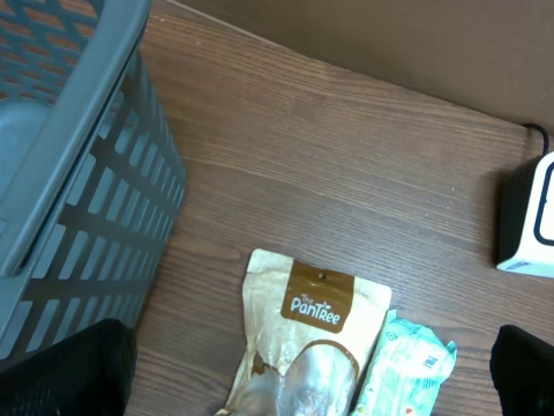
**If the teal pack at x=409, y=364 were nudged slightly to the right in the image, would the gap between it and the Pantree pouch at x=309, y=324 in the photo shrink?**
no

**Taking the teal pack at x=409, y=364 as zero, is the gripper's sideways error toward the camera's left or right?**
left

